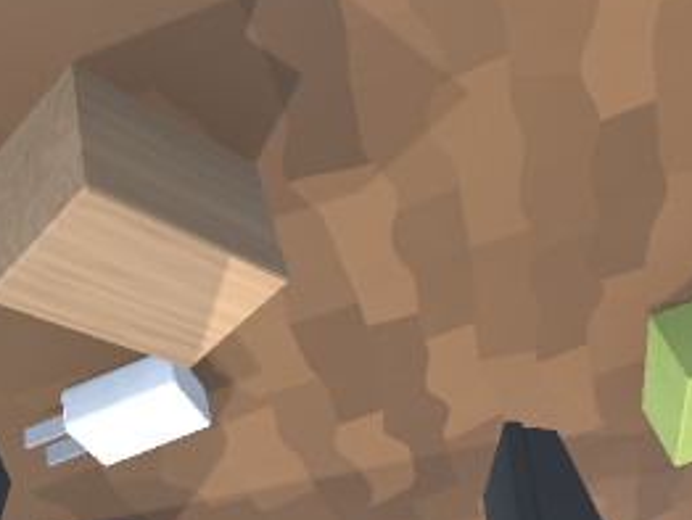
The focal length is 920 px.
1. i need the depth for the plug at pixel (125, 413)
About 26.9 cm
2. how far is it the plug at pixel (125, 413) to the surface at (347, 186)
About 9.5 cm
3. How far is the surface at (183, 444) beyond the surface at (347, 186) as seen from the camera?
About 7.2 cm
